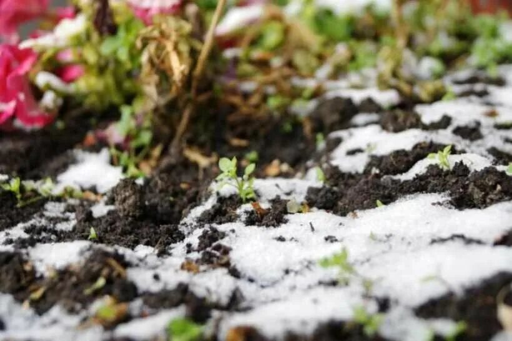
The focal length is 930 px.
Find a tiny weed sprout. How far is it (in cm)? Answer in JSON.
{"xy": [236, 180], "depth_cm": 50.0}
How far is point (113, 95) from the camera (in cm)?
60.5
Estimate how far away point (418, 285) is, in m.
0.418
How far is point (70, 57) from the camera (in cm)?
59.3
